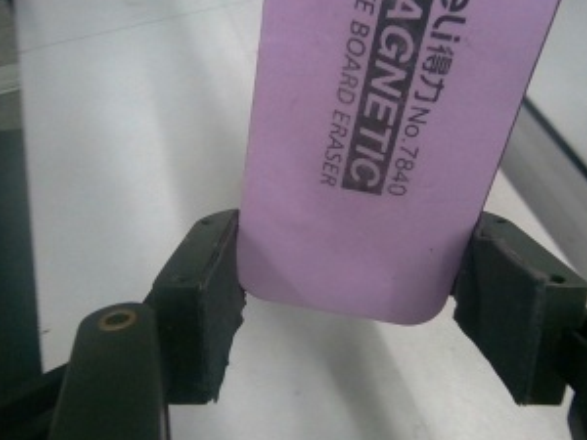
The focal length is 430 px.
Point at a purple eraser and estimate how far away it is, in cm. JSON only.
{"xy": [398, 59], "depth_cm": 6.8}
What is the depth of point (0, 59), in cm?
100.9
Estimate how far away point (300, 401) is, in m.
0.14
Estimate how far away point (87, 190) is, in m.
0.17
